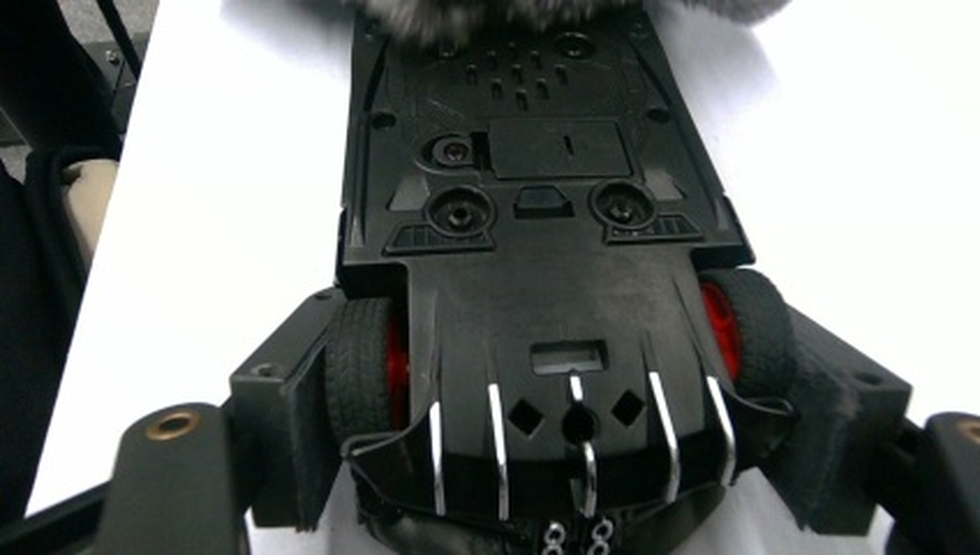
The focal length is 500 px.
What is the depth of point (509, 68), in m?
0.095
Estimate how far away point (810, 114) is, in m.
0.143
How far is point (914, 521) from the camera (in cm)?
5.5
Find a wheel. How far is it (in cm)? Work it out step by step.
Position in the image: (740, 294)
Endpoints: (734, 272), (776, 397)
Size in pixels = √((776 - 734)² + (397 - 272)²) = 132 px
True size ≈ 1.9 cm
Depth = focal length × true size / size in pixels = 500 × 1.9 / 132 = 7.2 cm
